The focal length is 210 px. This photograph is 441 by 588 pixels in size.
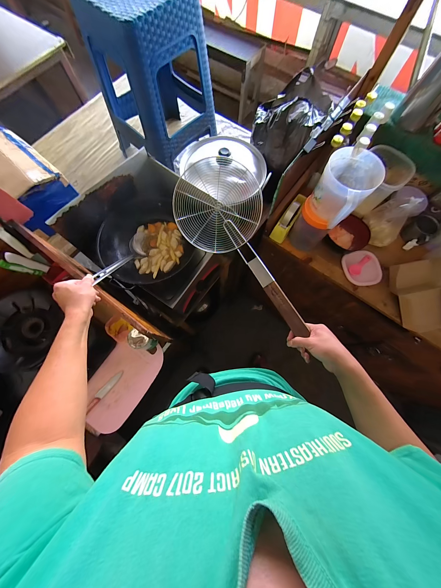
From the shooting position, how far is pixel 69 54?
1.414 m

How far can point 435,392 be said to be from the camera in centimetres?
95.9

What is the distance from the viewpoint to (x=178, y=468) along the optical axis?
0.690 ft

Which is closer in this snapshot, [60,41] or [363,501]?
[363,501]

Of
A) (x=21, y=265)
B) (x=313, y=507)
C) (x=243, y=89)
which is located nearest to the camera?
(x=313, y=507)

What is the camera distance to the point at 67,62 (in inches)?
55.51

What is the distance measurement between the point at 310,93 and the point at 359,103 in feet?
0.832

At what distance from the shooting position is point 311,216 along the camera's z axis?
25.85 inches

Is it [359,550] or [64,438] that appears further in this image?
[64,438]

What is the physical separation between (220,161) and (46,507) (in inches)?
34.41

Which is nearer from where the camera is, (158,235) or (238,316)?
(158,235)

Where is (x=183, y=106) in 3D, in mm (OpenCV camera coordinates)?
(-197, -1001, 1113)

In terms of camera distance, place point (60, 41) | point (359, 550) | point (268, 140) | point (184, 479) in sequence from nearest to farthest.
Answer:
point (359, 550) < point (184, 479) < point (268, 140) < point (60, 41)

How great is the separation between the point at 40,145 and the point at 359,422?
5.372ft

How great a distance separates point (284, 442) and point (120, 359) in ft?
2.288

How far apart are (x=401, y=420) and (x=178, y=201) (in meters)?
0.654

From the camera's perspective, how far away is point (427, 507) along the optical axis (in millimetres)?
176

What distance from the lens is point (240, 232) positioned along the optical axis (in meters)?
0.592

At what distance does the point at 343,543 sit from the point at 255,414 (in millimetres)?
151

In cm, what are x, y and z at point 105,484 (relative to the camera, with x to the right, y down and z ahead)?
(-12.1, 20.1, 21.9)

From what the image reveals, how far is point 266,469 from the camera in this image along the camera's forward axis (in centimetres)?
21.0

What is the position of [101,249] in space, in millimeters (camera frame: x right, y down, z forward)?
(-405, -153, 708)

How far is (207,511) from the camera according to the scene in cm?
17.4
